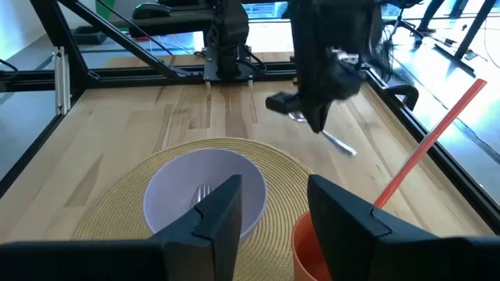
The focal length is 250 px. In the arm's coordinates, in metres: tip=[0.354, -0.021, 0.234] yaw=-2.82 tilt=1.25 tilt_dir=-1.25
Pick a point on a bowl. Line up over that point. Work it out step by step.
Bowl: pixel (205, 166)
Going straight down, the gripper lands: below the picture
Gap right in the picture ~ -0.083 m
Gap up in the picture ~ 0.185 m
Picture right, in the arm's axes = (cos(yaw), sin(yaw)) = (cos(-2.82), sin(-2.82)) = (-0.949, -0.316)
Picture up, in the arm's axes = (-sin(yaw), cos(yaw)) = (0.316, -0.949)
Move = gap right * picture right + gap up * picture up = -0.083 * (-0.949, -0.316) + 0.185 * (0.316, -0.949) = (0.137, -0.149) m
Goal = tip + move = (0.354, -0.021) + (0.137, -0.149) = (0.491, -0.170) m
Length of the move = sqrt(0.137**2 + (-0.149)**2) = 0.202 m
Lined up to begin with (within 0.02 m)? 0.202 >= 0.02, so no
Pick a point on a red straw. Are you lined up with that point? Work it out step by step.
Red straw: pixel (431, 137)
Going straight down, the gripper lands: below the picture
Gap right in the picture ~ 0.132 m
Gap up in the picture ~ 0.087 m
Picture right, in the arm's axes = (cos(yaw), sin(yaw)) = (cos(-2.82), sin(-2.82)) = (-0.949, -0.316)
Picture up, in the arm's axes = (-sin(yaw), cos(yaw)) = (0.316, -0.949)
Move = gap right * picture right + gap up * picture up = 0.132 * (-0.949, -0.316) + 0.087 * (0.316, -0.949) = (-0.098, -0.124) m
Goal = tip + move = (0.354, -0.021) + (-0.098, -0.124) = (0.256, -0.145) m
Length of the move = sqrt((-0.098)**2 + (-0.124)**2) = 0.158 m
Lined up (within 0.02 m)? 0.158 >= 0.02, so no
